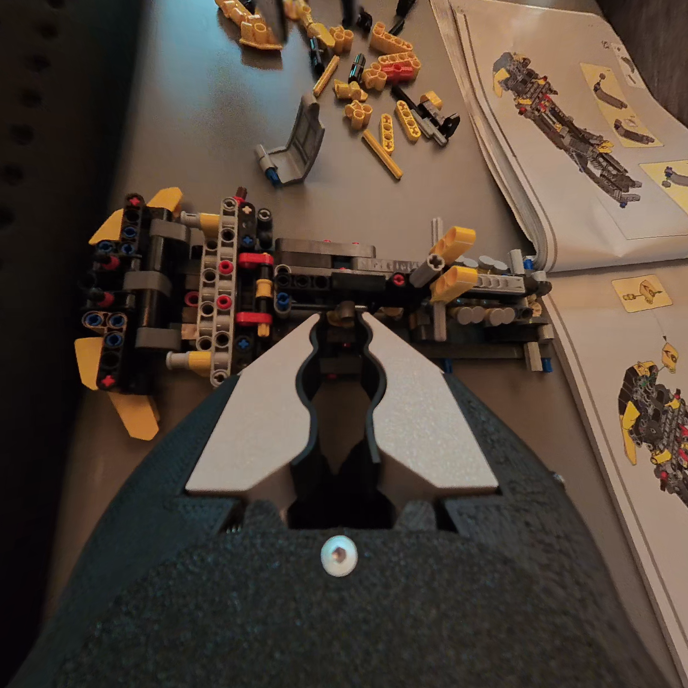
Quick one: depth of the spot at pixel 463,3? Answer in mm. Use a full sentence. The depth of the spot at pixel 463,3 is 264 millimeters.
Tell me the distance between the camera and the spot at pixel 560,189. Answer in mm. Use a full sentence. The photo places the spot at pixel 560,189 at a depth of 208 millimeters.
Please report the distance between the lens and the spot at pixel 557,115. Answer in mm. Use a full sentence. Looking through the camera, the spot at pixel 557,115 is about 244 millimeters away.
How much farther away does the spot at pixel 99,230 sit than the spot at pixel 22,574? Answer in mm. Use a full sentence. Compared with the spot at pixel 22,574, the spot at pixel 99,230 is farther from the lens by 33 millimeters.
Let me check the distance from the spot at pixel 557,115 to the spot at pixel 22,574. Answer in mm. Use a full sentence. The spot at pixel 557,115 and the spot at pixel 22,574 sit about 410 millimeters from each other.
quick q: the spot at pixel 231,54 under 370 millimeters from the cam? Yes
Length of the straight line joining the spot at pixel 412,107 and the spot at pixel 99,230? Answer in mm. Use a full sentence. The distance from the spot at pixel 412,107 to the spot at pixel 99,230 is 211 millimeters.
